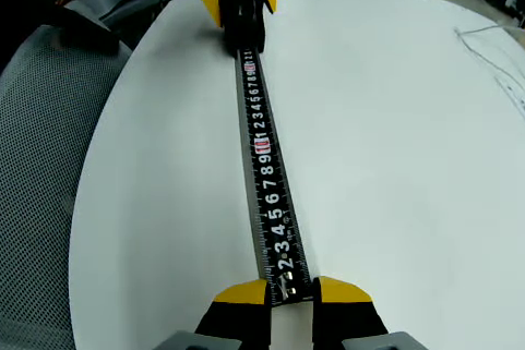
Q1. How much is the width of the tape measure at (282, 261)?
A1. Around 24 millimetres, I'd say.

